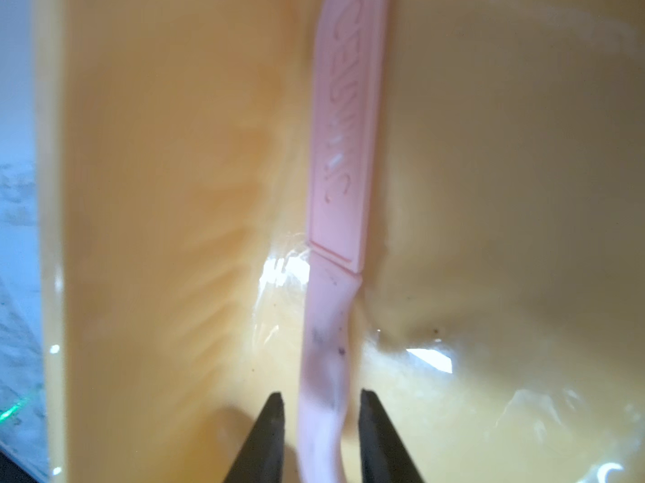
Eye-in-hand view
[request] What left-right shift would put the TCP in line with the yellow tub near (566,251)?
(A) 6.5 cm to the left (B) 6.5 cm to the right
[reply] B
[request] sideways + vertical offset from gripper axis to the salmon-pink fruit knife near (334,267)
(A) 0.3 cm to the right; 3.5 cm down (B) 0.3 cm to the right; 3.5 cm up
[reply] B
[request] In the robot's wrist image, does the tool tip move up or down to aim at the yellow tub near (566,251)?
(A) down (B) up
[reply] B
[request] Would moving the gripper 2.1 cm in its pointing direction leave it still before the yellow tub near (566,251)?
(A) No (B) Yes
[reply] A
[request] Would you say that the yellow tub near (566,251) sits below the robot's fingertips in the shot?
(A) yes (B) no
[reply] B
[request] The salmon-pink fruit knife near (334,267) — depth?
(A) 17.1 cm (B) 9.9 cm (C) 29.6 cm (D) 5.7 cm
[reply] B
